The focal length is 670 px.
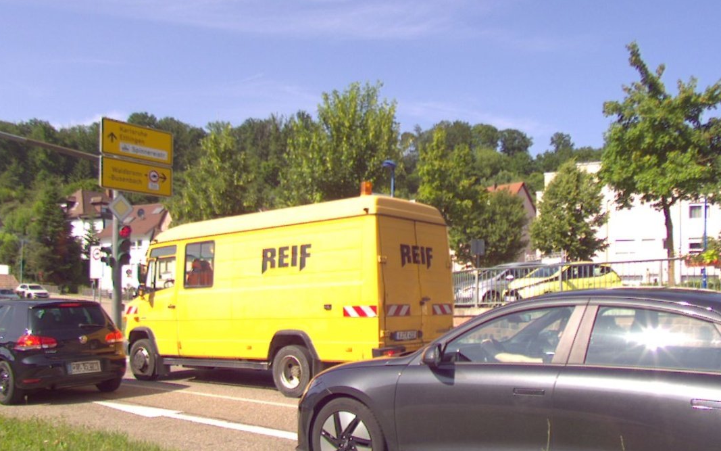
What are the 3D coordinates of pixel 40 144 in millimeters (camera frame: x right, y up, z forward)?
(-8470, 2070, 18144)

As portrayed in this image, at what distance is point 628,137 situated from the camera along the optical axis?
16.2 meters

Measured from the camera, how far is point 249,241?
1042 cm

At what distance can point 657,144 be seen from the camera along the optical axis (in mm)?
16113

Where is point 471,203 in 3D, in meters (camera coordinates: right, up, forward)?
(4.52, 0.82, 27.50)

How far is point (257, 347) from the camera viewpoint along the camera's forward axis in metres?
10.0

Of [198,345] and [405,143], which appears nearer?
[198,345]

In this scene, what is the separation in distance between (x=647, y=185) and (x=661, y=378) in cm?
1306

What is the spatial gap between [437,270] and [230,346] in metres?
3.43

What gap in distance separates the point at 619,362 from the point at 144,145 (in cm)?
1831

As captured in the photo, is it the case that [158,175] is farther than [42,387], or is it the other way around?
[158,175]

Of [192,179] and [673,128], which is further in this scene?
[192,179]

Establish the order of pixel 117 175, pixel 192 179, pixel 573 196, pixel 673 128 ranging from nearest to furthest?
pixel 673 128 < pixel 117 175 < pixel 192 179 < pixel 573 196

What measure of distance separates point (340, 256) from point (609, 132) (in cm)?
987

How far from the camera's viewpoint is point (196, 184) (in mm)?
33125

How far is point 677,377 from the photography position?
11.2ft

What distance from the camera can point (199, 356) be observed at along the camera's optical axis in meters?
10.9

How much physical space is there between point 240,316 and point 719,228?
170 feet

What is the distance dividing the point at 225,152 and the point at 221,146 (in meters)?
0.72

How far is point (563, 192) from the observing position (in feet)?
129

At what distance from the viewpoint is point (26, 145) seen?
701 inches

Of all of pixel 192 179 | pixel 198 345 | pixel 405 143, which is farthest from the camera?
pixel 192 179

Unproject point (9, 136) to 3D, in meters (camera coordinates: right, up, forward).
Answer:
(-9.00, 2.18, 17.59)
